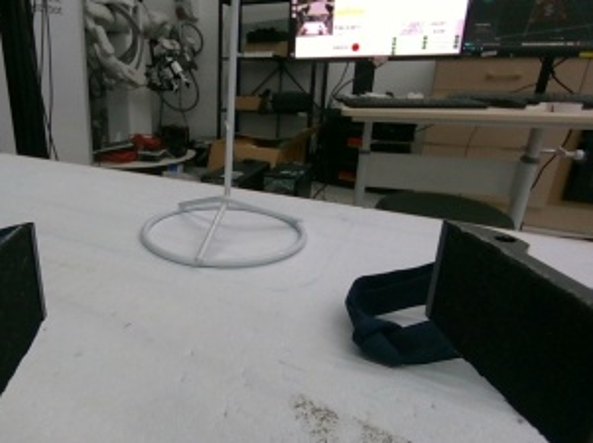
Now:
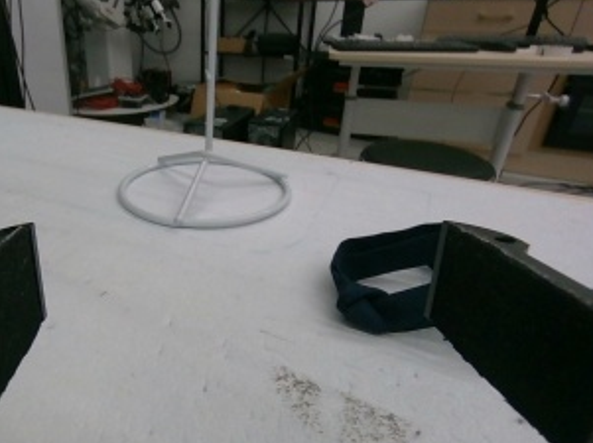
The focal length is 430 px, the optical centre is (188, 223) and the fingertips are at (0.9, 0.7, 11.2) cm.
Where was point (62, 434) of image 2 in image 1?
out of view
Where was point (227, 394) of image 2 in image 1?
[247, 419]
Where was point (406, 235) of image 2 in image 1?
[419, 272]
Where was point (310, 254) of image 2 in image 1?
[326, 293]
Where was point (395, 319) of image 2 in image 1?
[409, 352]
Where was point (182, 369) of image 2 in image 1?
[203, 395]
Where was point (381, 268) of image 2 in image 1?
[395, 305]
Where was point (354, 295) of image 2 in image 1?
[369, 328]
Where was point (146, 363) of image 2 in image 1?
[169, 389]
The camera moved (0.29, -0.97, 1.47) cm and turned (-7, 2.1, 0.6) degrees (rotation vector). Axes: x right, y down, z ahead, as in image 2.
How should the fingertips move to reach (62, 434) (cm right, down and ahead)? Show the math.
Match in image 1: out of view, so can't triangulate
Estimated depth: about 15.3 cm
Right of the camera = (x - centre x) * depth / focal length = (62 - 188) * 15.3 / 430 = -4.5 cm
Down from the camera = (y - centre y) * depth / focal length = (434 - 223) * 15.3 / 430 = 7.5 cm
Offset = (right, down, depth) - fingertips = (-4.5, 7.5, 15.3) - (0.9, 0.7, 11.2) = (-5.4, 6.8, 4.1) cm
Between the fingers? no
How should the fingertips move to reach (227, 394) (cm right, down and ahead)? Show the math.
Match in image 1: (247, 419)
Lens distortion: small
Without the rotation = (247, 419) rotated by (7, -2.1, -0.6) degrees = (230, 357)
Disparity in y = 357 - 394 = -37 px
Pixels from centre = 357 - 223 = 134 px
Depth = (focal length * move down - pixels from centre * move ahead) / disparity = (430 * (-0.97) - 134 * 1.47) / (-37) = (-417.1 - 196.98) / (-37) = -614.08 / (-37) = 16.6 cm
Right of the camera = (x - centre x) * depth / focal length = (227 - 188) * 16.6 / 430 = 1.5 cm
Down from the camera = (y - centre y) * depth / focal length = (394 - 223) * 16.6 / 430 = 6.6 cm
Offset = (right, down, depth) - fingertips = (1.5, 6.6, 16.6) - (0.9, 0.7, 11.2) = (0.6, 5.9, 5.4) cm
Between the fingers? no
